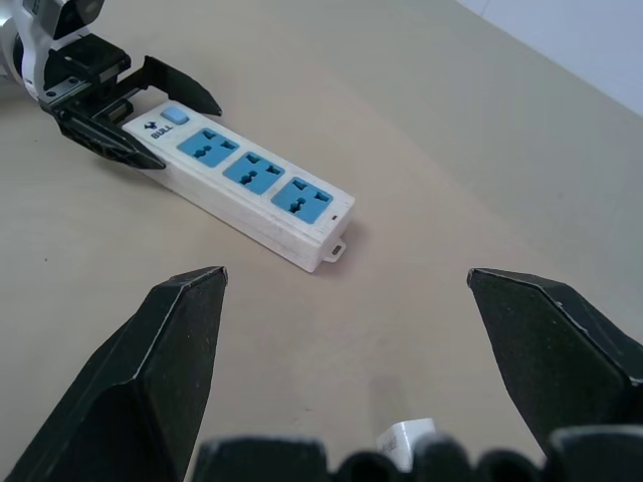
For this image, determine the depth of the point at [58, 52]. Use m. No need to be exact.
About 0.26 m.
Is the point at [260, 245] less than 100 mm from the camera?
No.
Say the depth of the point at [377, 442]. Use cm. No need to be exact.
About 22 cm.
